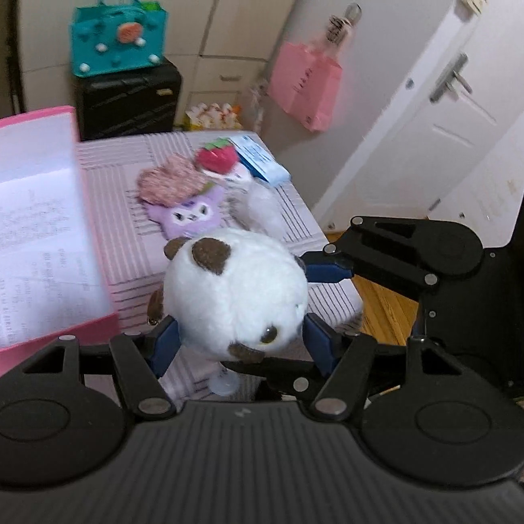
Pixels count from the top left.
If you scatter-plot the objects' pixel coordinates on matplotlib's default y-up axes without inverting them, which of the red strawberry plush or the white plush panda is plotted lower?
The red strawberry plush.
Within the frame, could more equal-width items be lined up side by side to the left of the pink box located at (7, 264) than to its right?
No.
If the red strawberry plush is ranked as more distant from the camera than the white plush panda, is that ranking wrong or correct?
Correct.
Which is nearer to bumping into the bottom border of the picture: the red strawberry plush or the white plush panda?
The white plush panda.
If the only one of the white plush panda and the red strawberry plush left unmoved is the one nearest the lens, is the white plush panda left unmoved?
Yes.
